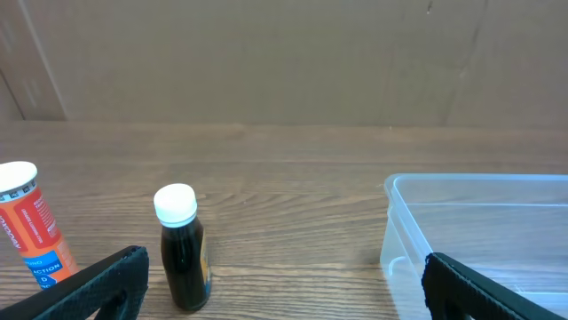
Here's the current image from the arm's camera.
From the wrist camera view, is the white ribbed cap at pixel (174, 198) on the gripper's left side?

yes

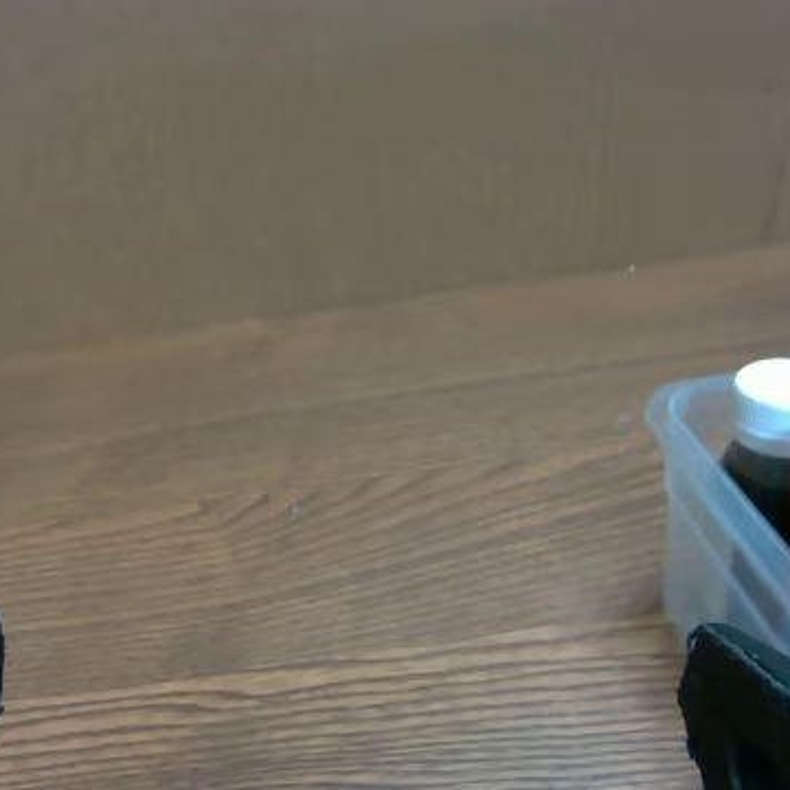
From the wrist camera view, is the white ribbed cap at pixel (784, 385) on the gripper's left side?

no

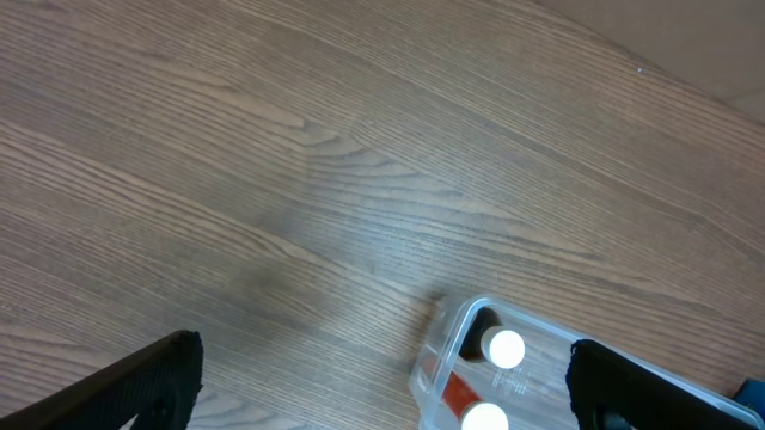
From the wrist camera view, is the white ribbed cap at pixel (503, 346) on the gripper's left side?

no

